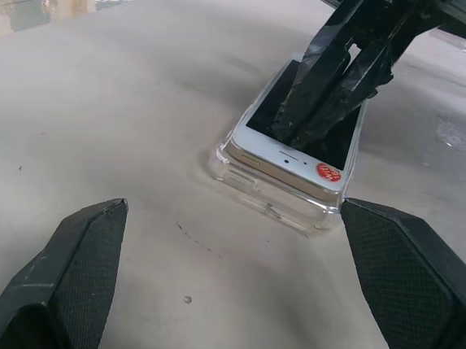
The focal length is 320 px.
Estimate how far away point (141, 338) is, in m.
0.087
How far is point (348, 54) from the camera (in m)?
0.129
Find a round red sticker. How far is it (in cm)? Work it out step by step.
Location: (328, 172)
Opposite edges: (316, 166), (340, 179)
Size in pixels = √((340 - 316)² + (179 - 166)²) = 27 px
Physical size ≈ 1.1 cm
Distance = focal length × physical size / size in pixels = 320 × 1.1 / 27 = 13.0 cm
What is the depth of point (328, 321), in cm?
10.0
